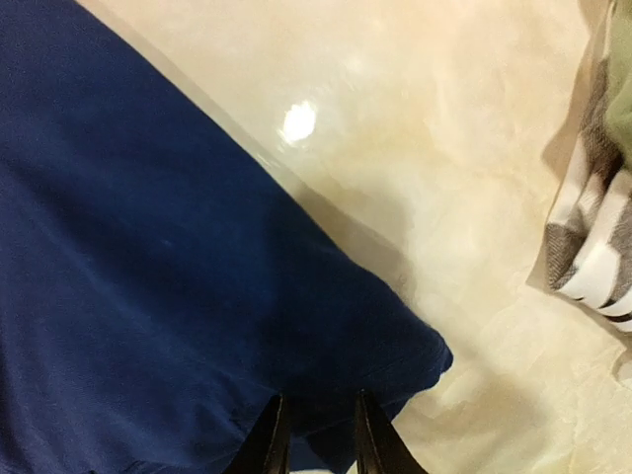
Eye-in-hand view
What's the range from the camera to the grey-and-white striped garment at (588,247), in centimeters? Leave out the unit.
7.5
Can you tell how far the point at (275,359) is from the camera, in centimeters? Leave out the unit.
9.7
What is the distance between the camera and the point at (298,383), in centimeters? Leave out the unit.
9.9
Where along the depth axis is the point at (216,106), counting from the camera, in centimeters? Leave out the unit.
9.3
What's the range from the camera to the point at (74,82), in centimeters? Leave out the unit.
8.7
